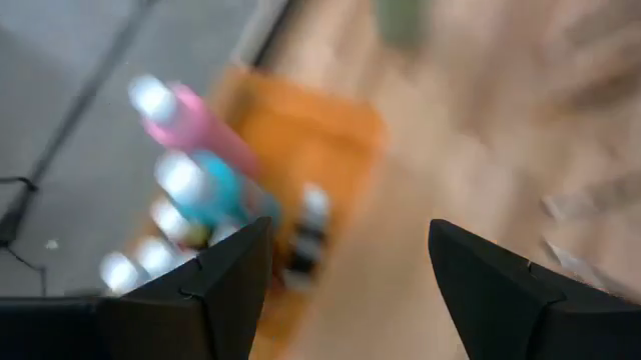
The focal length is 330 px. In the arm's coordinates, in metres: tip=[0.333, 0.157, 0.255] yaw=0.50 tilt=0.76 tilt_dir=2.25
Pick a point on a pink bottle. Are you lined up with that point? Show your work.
Pink bottle: at (181, 124)
Where the gripper would land if lowered straight down: (372, 291)
Error right in the picture ≈ -0.131 m
Error up in the picture ≈ 0.110 m
Picture right, in the arm's axes = (cos(yaw), sin(yaw)) = (cos(0.50), sin(0.50)) = (0.878, 0.479)
Picture up, in the arm's axes = (-sin(yaw), cos(yaw)) = (-0.479, 0.878)
Move = error right * picture right + error up * picture up = -0.131 * (0.878, 0.479) + 0.110 * (-0.479, 0.878) = (-0.168, 0.034) m
Target = tip + move = (0.333, 0.157) + (-0.168, 0.034) = (0.165, 0.191) m
Distance to move = sqrt((-0.168)^2 + 0.034^2) = 0.171 m
Lined up (within 0.02 m)? 0.171 >= 0.02, so no
